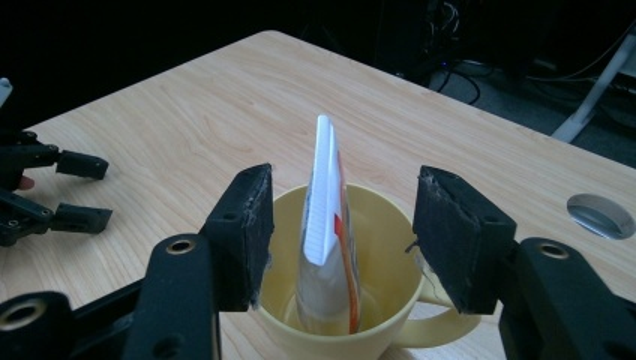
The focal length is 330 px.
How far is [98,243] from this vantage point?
0.283 metres

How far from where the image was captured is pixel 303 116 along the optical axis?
40.2 centimetres

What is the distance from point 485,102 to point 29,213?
1656 mm

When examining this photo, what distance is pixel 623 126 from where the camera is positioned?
4.432 feet

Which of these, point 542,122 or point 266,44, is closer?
point 266,44

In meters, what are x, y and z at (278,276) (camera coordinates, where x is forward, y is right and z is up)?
(0.198, -0.024, -0.059)

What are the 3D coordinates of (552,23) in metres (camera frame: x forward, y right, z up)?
(1.140, 0.830, 0.552)

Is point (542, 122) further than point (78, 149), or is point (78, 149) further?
point (542, 122)

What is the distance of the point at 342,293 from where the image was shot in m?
0.119

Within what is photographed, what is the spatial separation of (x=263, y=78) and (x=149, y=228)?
0.271m

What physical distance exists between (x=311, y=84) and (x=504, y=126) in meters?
0.248

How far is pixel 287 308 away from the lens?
0.208 meters

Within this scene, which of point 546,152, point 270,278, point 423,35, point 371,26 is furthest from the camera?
point 423,35

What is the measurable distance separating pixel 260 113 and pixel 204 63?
0.179 metres

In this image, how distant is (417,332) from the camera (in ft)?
0.626

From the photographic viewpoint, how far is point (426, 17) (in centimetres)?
143.6

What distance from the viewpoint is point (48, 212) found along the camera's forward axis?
0.250m

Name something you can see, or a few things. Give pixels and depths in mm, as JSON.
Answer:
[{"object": "white sachet", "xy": [326, 225], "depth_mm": 94}]
